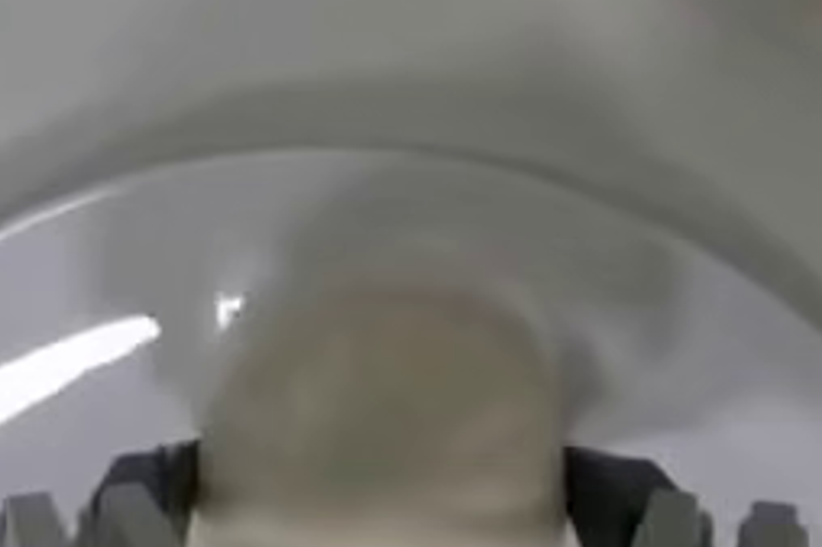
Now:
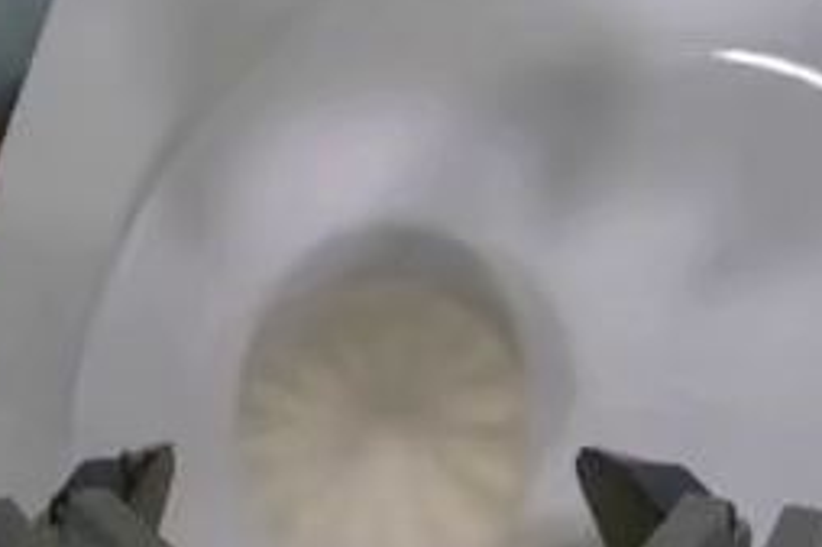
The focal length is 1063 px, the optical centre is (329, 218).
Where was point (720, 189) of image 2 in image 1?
hidden
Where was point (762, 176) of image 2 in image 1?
hidden
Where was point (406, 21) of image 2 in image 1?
out of view
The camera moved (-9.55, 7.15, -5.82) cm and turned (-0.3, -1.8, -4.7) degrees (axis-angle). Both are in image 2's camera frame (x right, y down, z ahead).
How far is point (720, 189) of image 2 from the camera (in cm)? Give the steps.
Match in image 1: hidden, so can't triangulate
Depth by eye ≈ 29.8 cm
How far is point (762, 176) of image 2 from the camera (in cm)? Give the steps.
Match in image 1: hidden, so can't triangulate
Depth by eye ≈ 29.7 cm
